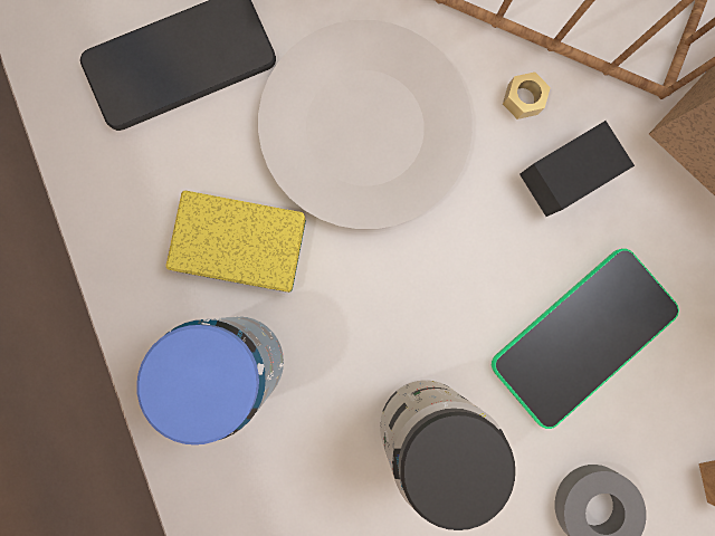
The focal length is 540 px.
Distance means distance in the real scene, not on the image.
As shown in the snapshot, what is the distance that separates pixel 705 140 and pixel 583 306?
16.1 centimetres

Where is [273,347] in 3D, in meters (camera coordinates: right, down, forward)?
(-0.062, 0.059, 0.395)

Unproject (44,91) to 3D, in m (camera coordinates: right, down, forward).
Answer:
(-0.265, -0.150, 0.456)

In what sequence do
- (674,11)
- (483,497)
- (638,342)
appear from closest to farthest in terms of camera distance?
(483,497) < (674,11) < (638,342)

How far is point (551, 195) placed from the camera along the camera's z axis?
43.4 cm

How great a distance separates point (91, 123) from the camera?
45.5 cm

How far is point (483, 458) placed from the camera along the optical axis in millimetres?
321

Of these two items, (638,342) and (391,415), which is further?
(638,342)

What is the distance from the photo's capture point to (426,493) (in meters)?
0.32

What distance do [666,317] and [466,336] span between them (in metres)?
0.17

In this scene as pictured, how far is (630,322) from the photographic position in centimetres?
45.1

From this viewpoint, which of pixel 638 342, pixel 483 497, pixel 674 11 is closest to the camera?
pixel 483 497

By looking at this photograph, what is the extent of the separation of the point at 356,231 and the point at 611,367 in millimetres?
240

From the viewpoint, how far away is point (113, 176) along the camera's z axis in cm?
45.3

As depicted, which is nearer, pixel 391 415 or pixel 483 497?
pixel 483 497

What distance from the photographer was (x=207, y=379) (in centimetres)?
30.9

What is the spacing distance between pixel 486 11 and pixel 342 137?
0.545ft

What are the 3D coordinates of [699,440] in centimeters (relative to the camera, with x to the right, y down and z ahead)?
(28.9, 14.5, 45.4)

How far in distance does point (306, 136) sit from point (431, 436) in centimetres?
26.6

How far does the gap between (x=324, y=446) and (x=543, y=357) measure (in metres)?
0.20

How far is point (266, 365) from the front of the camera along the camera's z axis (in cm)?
34.0

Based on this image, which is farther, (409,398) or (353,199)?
(353,199)

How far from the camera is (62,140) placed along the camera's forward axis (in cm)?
45.3
